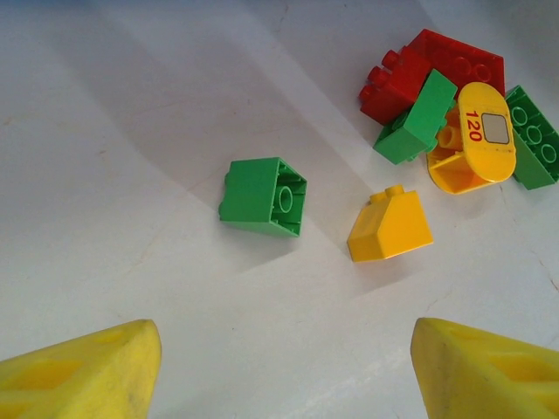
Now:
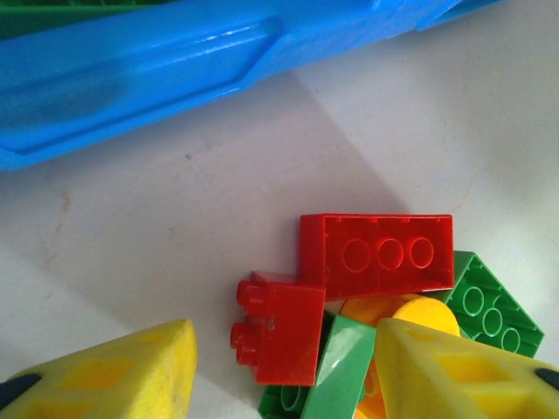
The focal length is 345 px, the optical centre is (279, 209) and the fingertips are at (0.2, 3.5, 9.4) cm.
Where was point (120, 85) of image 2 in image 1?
out of view
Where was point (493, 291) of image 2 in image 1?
[534, 116]
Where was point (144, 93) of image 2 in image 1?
out of view
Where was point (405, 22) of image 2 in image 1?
out of view
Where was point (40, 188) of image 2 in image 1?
out of view
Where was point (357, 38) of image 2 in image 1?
out of view
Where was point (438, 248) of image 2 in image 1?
[494, 74]
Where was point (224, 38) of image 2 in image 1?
out of view
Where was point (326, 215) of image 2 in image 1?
[425, 30]
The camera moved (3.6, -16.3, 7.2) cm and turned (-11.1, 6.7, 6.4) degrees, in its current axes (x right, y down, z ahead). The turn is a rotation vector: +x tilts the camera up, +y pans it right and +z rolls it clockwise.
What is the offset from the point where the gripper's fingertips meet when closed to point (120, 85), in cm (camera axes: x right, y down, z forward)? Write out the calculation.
Match in image 1: out of view, so can't triangulate
Estimated depth ~ 7.6 cm
Right of the camera = (x - centre x) * depth / focal length = (120 - 279) * 7.6 / 345 = -3.5 cm
Down from the camera = (y - centre y) * depth / focal length = (85 - 209) * 7.6 / 345 = -2.7 cm
From the fingertips = (right, down, depth) - fingertips = (-3.5, -2.7, 7.6) - (0.2, 3.5, 9.4) = (-3.7, -6.2, -1.8) cm
Is that point where the fingertips would close? no
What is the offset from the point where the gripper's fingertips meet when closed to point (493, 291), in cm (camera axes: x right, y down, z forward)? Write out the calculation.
Match in image 1: (534, 116)
Lens distortion: small
With the camera's turn undone = (534, 116) rotated by (11.1, -6.7, -6.4) degrees = (478, 23)
Parallax in y = 23 - 291 = -268 px
Pixels from centre = 23 - 209 = -186 px
Depth = (focal length * move down - pixels from centre * move ahead) / parallax = (345 * (-16.3) - (-186) * 7.2) / (-268) = (-5623.5 - (-1339.2)) / (-268) = -4284.3 / (-268) = 16.0 cm
Right of the camera = (x - centre x) * depth / focal length = (493 - 279) * 16.0 / 345 = 9.9 cm
Down from the camera = (y - centre y) * depth / focal length = (291 - 209) * 16.0 / 345 = 3.8 cm
From the fingertips = (right, down, depth) - fingertips = (9.9, 3.8, 16.0) - (0.2, 3.5, 9.4) = (9.7, 0.3, 6.6) cm
Is that point where the fingertips would close? no
